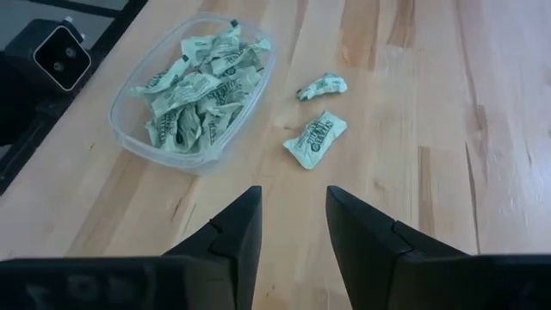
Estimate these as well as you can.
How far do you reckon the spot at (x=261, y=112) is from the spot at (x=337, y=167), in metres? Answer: 0.085 metres
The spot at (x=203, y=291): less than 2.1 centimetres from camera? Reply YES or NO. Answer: NO
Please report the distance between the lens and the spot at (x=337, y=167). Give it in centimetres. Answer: 23.6 centimetres
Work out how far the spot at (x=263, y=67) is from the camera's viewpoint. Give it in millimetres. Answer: 245 millimetres
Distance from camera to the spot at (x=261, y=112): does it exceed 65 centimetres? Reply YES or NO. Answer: NO
